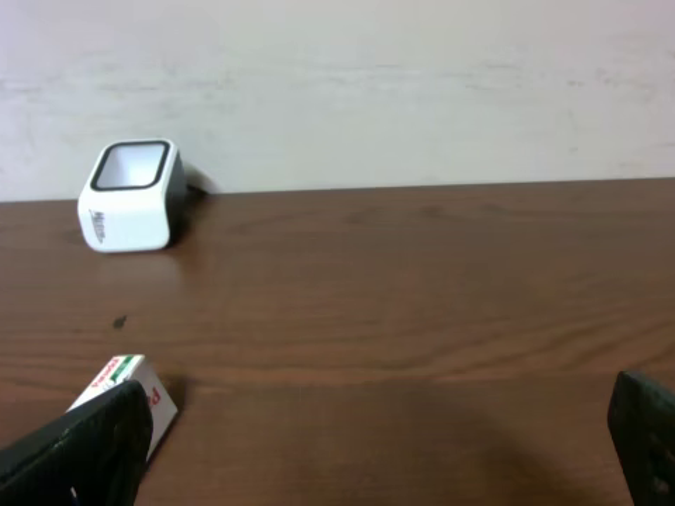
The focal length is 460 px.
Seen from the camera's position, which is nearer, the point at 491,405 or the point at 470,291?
the point at 491,405

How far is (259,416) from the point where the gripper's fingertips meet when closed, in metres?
0.226

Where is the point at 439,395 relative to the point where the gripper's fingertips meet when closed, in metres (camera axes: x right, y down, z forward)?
(0.062, 0.062, 0.209)

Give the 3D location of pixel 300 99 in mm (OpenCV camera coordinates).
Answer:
(-45, -190, 565)

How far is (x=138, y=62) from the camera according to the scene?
1.807 ft

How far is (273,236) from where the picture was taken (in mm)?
514

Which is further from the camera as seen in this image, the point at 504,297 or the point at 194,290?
the point at 194,290

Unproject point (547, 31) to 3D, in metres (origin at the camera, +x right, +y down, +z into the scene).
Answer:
(0.247, -0.260, 0.514)

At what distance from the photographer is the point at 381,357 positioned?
1.111 feet

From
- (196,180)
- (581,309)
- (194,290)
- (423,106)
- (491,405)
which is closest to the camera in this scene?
(491,405)

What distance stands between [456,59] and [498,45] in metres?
0.051

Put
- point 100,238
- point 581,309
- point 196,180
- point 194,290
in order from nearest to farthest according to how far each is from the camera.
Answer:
point 581,309, point 194,290, point 100,238, point 196,180

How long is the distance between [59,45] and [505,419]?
0.607m

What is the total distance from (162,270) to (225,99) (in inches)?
9.13

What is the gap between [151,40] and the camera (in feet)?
1.764

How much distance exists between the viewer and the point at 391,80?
1.802ft

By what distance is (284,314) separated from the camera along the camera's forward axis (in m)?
0.393

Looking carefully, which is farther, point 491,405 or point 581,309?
point 581,309

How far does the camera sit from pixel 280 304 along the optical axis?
0.406 metres

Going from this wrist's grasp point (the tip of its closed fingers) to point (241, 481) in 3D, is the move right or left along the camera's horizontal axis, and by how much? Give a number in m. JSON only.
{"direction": "left", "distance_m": 0.061}

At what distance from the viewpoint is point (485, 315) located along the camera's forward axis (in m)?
0.372

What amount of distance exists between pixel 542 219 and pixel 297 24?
360 millimetres

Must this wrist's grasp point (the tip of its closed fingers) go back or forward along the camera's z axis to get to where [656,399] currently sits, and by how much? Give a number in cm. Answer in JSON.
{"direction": "back", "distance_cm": 1.8}

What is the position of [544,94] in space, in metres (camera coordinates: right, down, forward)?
(0.260, -0.198, 0.549)

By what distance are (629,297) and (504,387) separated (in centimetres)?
16.7

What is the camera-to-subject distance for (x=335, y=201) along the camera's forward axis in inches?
23.10

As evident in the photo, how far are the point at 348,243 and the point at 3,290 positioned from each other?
33.4cm
